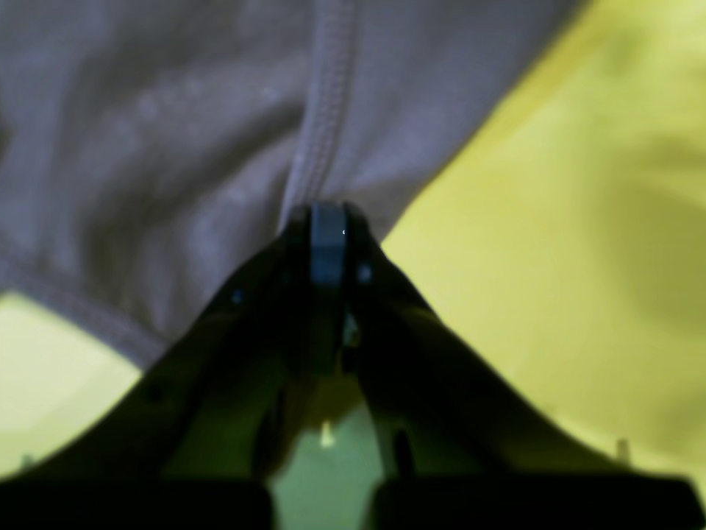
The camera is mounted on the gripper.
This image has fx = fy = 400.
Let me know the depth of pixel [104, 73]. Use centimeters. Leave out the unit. 12.4
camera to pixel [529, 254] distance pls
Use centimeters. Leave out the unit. 13.4
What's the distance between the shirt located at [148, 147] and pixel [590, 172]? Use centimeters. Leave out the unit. 14.6
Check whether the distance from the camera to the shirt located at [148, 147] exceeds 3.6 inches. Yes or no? Yes
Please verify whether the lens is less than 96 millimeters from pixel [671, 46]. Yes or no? No
